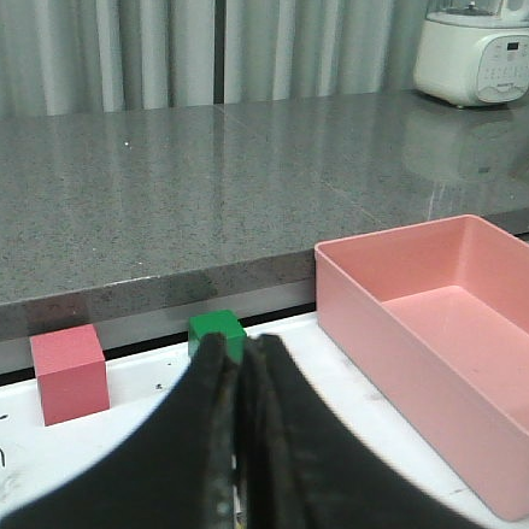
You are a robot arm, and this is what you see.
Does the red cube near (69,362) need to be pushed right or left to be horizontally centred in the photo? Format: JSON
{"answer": "right"}
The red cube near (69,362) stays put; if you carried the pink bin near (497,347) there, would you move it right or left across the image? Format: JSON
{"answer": "left"}
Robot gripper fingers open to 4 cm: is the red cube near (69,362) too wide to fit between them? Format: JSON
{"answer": true}
